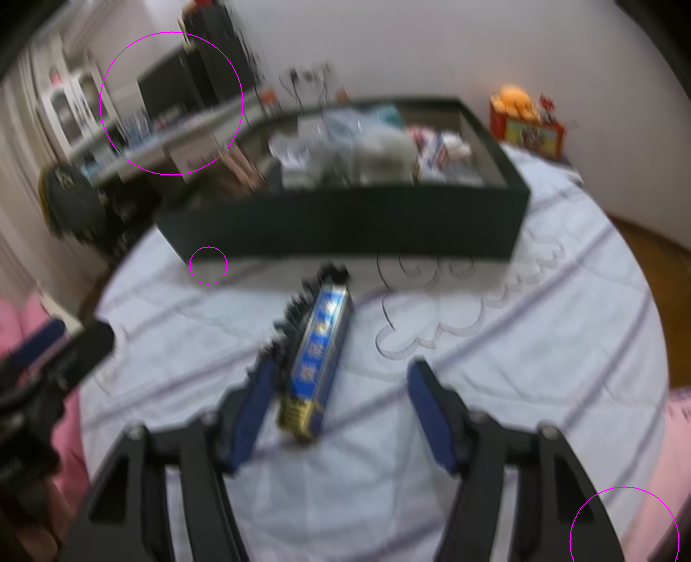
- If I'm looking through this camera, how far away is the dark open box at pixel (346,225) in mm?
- 163 mm
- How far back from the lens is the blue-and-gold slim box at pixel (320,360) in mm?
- 121 mm
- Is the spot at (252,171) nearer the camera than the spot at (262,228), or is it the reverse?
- the spot at (262,228)
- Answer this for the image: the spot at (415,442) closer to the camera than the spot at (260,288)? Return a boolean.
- true
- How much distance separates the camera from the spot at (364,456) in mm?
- 103 mm
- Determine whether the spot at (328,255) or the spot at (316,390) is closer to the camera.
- the spot at (316,390)
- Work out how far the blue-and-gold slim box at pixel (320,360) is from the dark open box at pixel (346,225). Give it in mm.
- 83 mm
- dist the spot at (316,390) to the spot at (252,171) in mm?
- 219 mm
